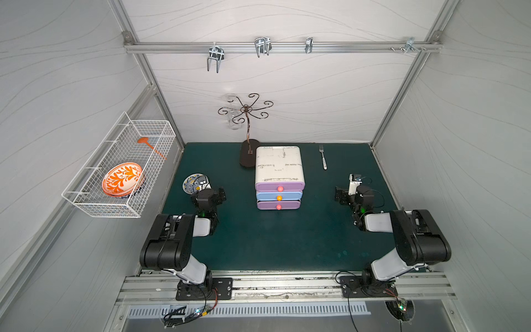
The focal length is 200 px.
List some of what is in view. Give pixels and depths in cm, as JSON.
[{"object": "blue middle drawer", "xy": [260, 196], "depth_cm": 86.8}, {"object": "orange patterned plate", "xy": [122, 179], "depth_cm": 65.0}, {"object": "silver fork", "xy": [321, 147], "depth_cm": 121.5}, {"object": "single metal hook", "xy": [309, 46], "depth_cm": 80.0}, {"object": "metal hook", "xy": [409, 44], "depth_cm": 78.4}, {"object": "white drawer cabinet", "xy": [279, 163], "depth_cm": 84.8}]
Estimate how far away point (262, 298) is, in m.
0.733
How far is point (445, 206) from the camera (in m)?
0.775
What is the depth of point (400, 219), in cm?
50.7
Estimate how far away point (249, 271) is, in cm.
81.5
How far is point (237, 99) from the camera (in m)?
0.984
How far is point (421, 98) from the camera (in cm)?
89.8
